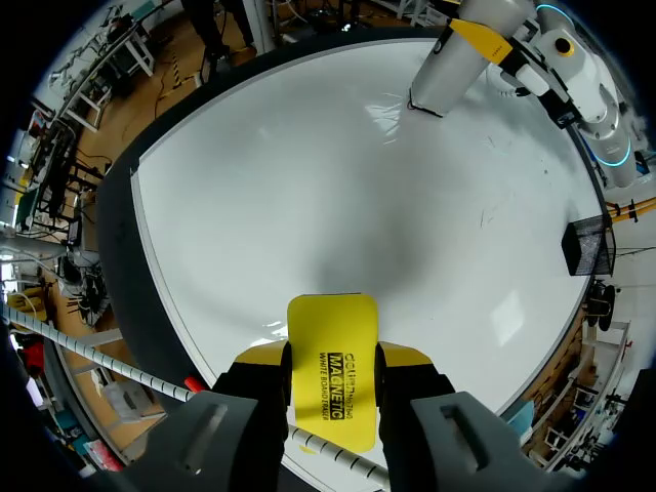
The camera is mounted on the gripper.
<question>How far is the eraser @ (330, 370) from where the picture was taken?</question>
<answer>10.0 cm.</answer>
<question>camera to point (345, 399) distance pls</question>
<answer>9.6 cm.</answer>
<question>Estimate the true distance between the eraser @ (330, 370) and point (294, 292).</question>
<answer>9.4 cm.</answer>
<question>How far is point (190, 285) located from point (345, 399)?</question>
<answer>18.0 cm.</answer>
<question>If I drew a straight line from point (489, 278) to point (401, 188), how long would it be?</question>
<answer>13.8 cm.</answer>
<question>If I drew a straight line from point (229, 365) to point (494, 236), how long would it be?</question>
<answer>31.5 cm.</answer>
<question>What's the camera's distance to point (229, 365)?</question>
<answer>17.6 cm.</answer>
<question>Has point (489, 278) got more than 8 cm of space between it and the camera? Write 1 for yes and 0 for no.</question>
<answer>1</answer>
